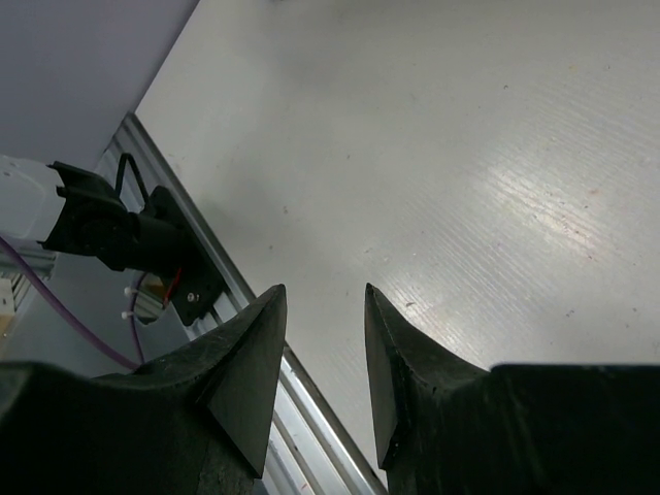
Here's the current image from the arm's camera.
Find the depth of the point at x=80, y=206.

359 mm

The point at x=201, y=163 — depth?

507 mm

Say which is more distant from the camera: the point at x=521, y=360 or the point at x=325, y=146.

the point at x=325, y=146

Who is nearer to the camera, the point at x=118, y=217 or the point at x=575, y=87?

the point at x=575, y=87

What distance is the point at x=437, y=52 from the camera at?

344 mm

